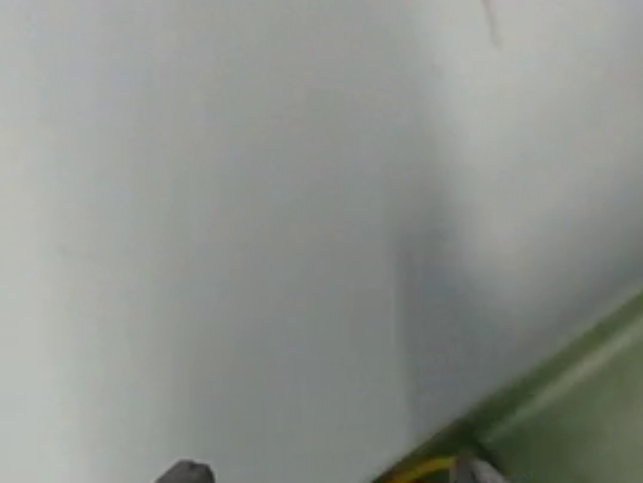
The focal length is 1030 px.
Query: Give me the range from the camera to point (x=29, y=180).
[A] 17 centimetres
[B] 34 centimetres
[C] 9 centimetres
[D] 65 centimetres
Result: B
Query: Give me the range from the camera to point (x=123, y=273).
[A] 32 centimetres
[B] 134 centimetres
[C] 16 centimetres
[D] 66 centimetres
Result: A
Query: Give me the range from the camera to point (x=65, y=113).
[A] 17 centimetres
[B] 34 centimetres
Result: B
Query: Give me the range from the camera to point (x=431, y=25).
[A] 13 centimetres
[B] 20 centimetres
[C] 9 centimetres
[D] 31 centimetres
Result: D
Query: Give me the range from the camera to point (x=223, y=151).
[A] 32 centimetres
[B] 46 centimetres
[C] 22 centimetres
[D] 16 centimetres
Result: A
Query: Give me the range from the camera to point (x=144, y=441).
[A] 31 centimetres
[B] 117 centimetres
[C] 60 centimetres
Result: A
Query: Give me the range from the camera to point (x=173, y=419).
[A] 31 centimetres
[B] 49 centimetres
Result: A
Query: What is the distance between point (x=173, y=419) and point (x=431, y=25), measured point to point?
[A] 43 centimetres
[B] 25 centimetres
[C] 14 centimetres
[D] 8 centimetres
Result: C
